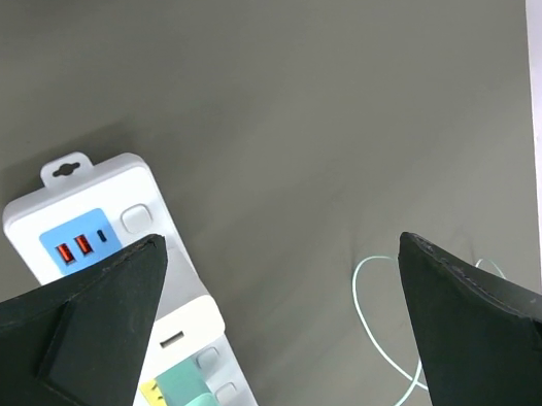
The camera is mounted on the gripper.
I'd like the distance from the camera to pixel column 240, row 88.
27.5 cm.
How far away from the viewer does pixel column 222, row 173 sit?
28.8 cm.
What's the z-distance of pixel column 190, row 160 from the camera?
27.3 cm.
